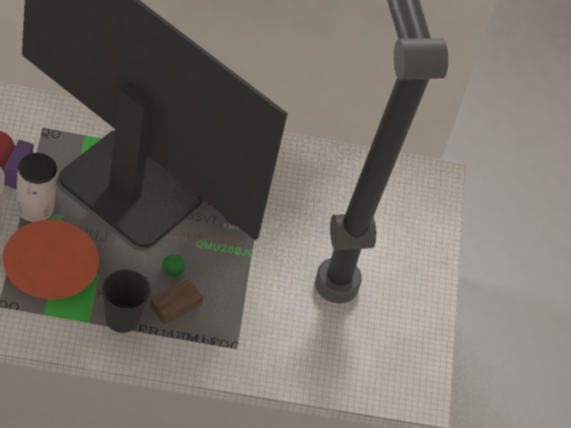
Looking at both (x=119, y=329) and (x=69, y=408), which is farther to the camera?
(x=69, y=408)

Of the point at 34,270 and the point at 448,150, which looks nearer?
the point at 34,270

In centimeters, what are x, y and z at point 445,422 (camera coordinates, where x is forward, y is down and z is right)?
(324.2, 34.9, 26.9)

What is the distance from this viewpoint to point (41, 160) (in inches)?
129.30

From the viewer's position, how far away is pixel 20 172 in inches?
128.54

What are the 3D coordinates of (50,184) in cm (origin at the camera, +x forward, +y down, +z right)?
(327.7, -5.1, -39.8)

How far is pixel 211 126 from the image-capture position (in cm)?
312.6

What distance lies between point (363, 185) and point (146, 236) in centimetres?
47.1

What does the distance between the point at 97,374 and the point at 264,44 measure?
866mm

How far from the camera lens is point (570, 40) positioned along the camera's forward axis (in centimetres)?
480.1

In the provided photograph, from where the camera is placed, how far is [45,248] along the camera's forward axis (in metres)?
3.323

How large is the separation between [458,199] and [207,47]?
62.3 centimetres

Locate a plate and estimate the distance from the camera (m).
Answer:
(50, 259), 3.311 m

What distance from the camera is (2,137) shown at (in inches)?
132.94

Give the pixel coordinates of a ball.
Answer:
[173, 265]

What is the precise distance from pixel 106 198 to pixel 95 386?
75.1 cm

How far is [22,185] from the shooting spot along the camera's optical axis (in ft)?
10.759

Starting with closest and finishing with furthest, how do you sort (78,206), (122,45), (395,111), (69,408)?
(395,111), (122,45), (78,206), (69,408)

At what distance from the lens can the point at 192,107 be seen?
3131mm
